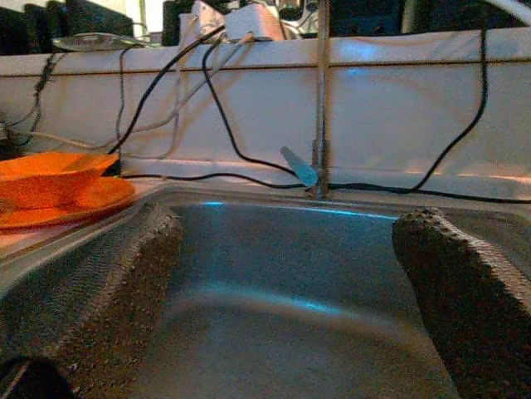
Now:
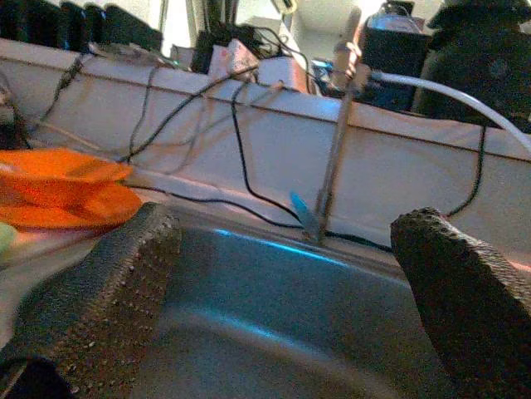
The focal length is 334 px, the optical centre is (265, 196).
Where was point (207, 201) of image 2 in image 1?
[204, 177]
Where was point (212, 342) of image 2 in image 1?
[231, 316]
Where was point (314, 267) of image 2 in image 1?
[320, 222]
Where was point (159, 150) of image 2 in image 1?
[145, 135]
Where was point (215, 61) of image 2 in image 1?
[182, 30]
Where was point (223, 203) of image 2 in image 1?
[220, 176]
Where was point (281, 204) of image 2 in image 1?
[277, 163]
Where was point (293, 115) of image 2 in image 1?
[271, 68]
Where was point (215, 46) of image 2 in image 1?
[181, 15]
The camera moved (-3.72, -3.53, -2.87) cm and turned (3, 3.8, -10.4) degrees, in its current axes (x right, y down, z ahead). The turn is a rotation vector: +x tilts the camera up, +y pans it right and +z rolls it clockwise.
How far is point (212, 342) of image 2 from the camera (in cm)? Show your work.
In image 1: (231, 316)
Lens distortion: small
Without the rotation = (231, 316) rotated by (-3, -3.8, 10.4) degrees = (184, 327)
Shift in x = 184 - 212 = -28 px
Pixels from centre = 184 - 265 = -81 px
Depth = (focal length × move right - pixels from centre × move ahead) / shift = (334 × (-3.72) - (-81) × (-2.87)) / (-28) = (-1242.48 - 232.47) / (-28) = -1474.95 / (-28) = 52.7 cm
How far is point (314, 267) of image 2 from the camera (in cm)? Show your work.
In image 1: (320, 222)
Lens distortion: small
Without the rotation = (320, 222) rotated by (-3, -3.8, 10.4) degrees = (291, 247)
Shift in x = 291 - 314 = -23 px
Pixels from centre = 291 - 265 = 26 px
Depth = (focal length × move right - pixels from centre × move ahead) / shift = (334 × (-3.72) - 26 × (-2.87)) / (-23) = (-1242.48 - (-74.62)) / (-23) = -1167.86 / (-23) = 50.8 cm
